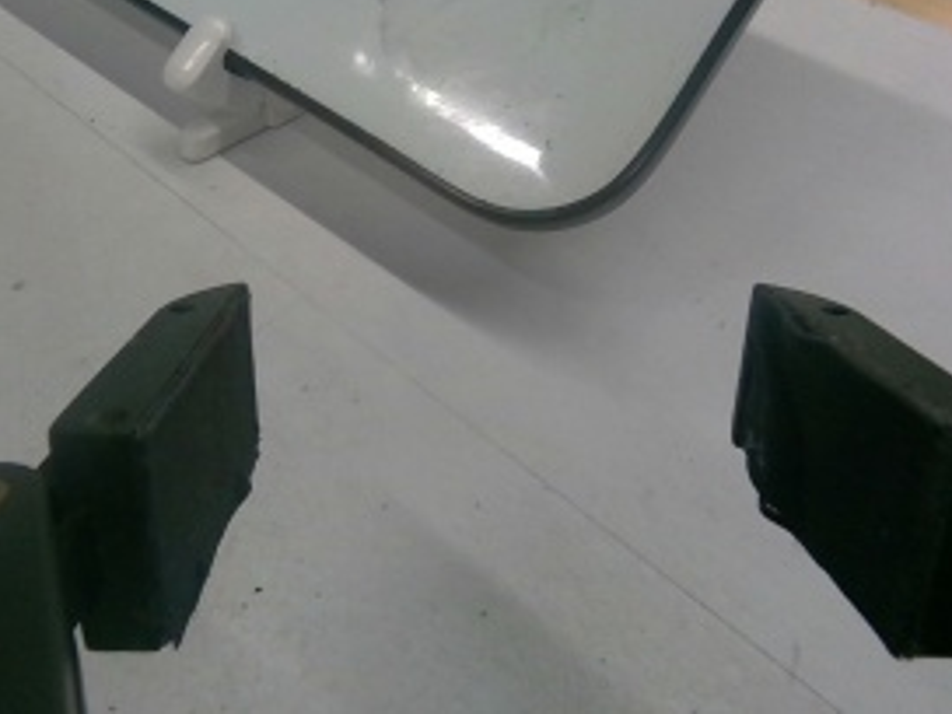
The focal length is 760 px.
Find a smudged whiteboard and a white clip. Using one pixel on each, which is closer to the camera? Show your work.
Smudged whiteboard: pixel (498, 12), depth: about 18.1 cm
White clip: pixel (232, 99), depth: about 21.5 cm
Compare the depths: 18.1 < 21.5
Answer: smudged whiteboard
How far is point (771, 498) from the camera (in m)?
0.09
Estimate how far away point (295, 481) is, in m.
0.16
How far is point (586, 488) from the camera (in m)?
0.16
